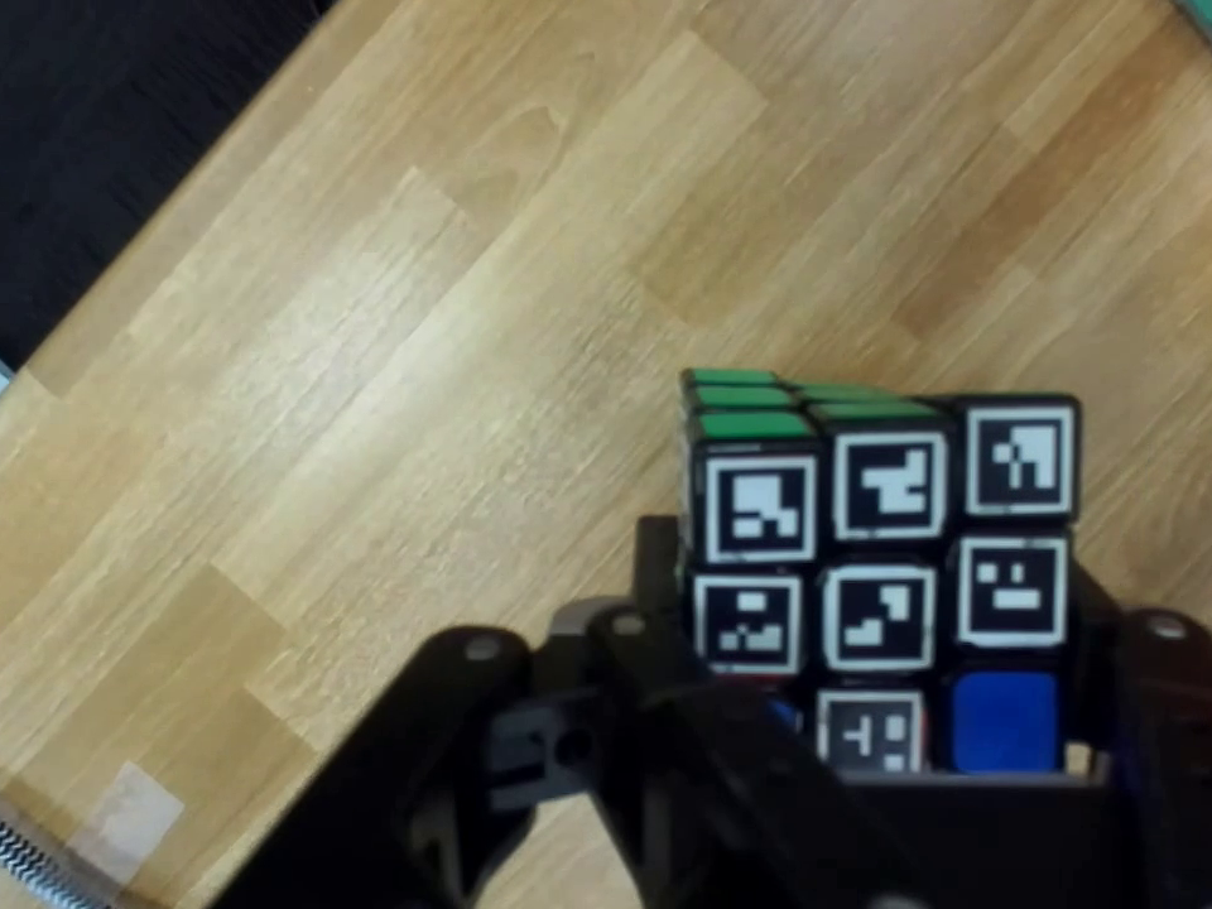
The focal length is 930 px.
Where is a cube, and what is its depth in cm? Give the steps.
Location: (891, 433)
Edge pixels: (832, 474), (949, 467)
Span in pixels = √((949 - 832)² + (474 - 467)²) = 117 px
True span ≈ 1.7 cm
Depth = focal length · true span / span in pixels = 930 · 1.7 / 117 = 13.5 cm
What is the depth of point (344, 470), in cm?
22.4
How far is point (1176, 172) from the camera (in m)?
0.21
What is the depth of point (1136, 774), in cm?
9.0
